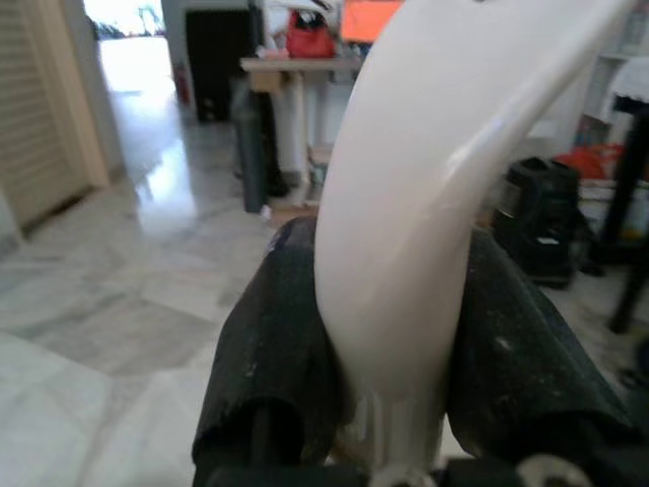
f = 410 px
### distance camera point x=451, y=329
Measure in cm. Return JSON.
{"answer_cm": 6.1}

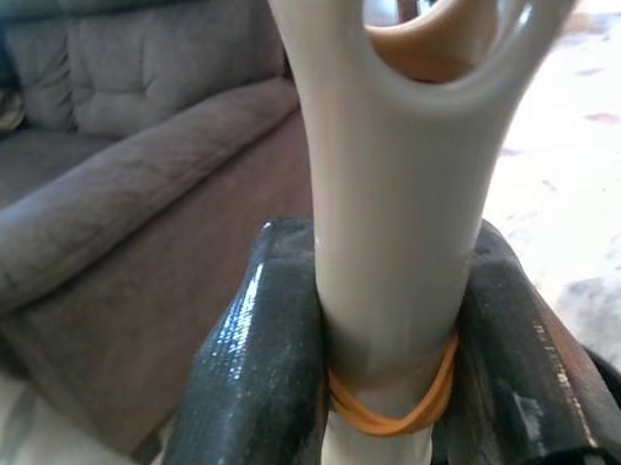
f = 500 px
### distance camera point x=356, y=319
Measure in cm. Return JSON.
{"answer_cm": 6.4}

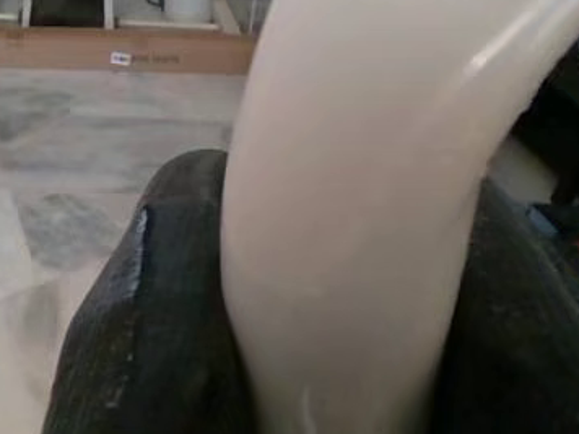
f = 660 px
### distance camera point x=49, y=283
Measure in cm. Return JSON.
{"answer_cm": 104.7}

